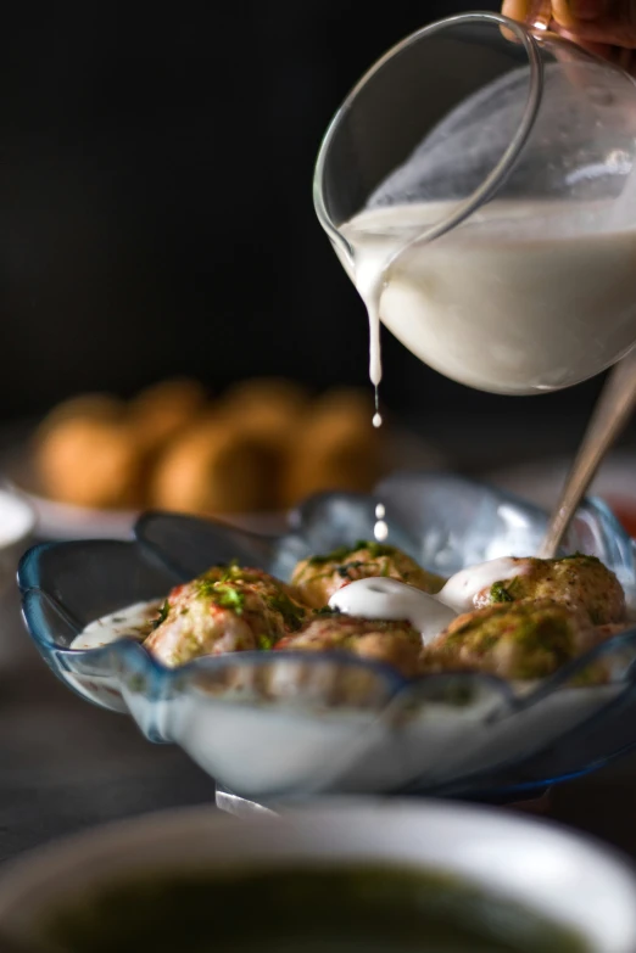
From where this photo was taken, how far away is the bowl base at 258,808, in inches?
25.4 in
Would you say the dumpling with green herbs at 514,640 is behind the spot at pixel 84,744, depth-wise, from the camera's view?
no
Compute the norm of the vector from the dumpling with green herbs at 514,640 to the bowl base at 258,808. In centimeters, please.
10.0 cm
